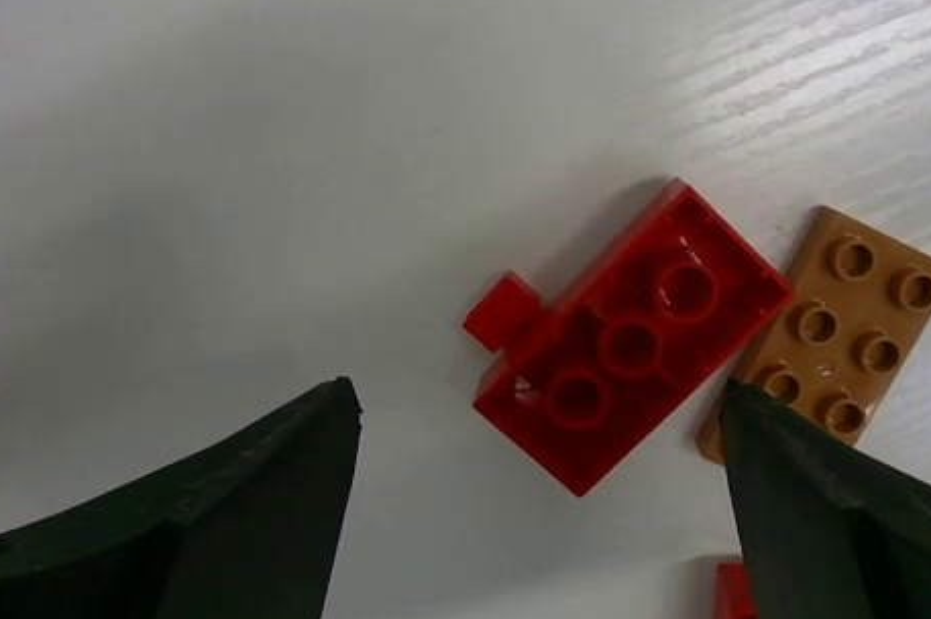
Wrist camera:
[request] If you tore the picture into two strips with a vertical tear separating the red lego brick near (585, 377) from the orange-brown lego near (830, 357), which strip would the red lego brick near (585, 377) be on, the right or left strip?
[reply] left
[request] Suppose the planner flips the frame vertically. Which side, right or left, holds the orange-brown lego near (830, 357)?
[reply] right
